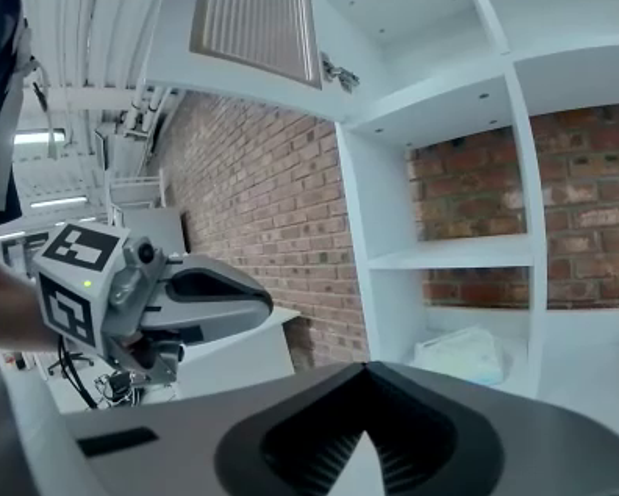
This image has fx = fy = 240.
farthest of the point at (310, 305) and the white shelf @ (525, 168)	The point at (310, 305)
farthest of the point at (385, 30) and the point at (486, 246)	The point at (385, 30)
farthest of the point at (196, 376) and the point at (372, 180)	The point at (196, 376)
